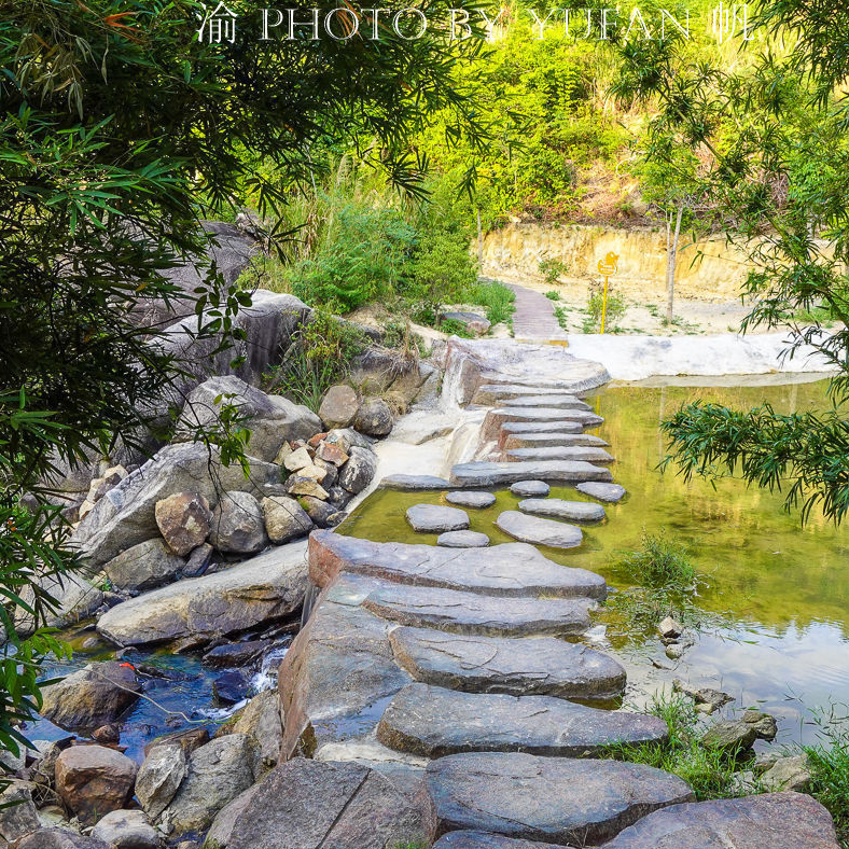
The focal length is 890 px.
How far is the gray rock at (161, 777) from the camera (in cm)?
369.1
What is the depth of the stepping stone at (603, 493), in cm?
571.5
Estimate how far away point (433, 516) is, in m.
5.01
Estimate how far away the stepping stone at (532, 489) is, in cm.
566.4
